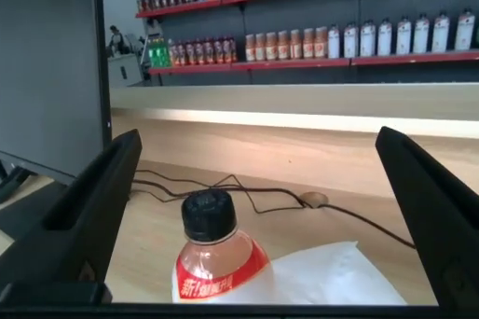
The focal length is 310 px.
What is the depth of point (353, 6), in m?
1.722
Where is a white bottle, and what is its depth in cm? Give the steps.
Location: (422, 23)
Edges: (419, 52), (422, 13)
Span in the image = √((422 − 419)² + (52 − 13)²) = 39 px
True span ≈ 18.9 cm
Distance from the camera = focal length × true span / span in the image = 310 × 18.9 / 39 = 150.2 cm
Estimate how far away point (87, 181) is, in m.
0.092
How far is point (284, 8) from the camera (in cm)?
187.9
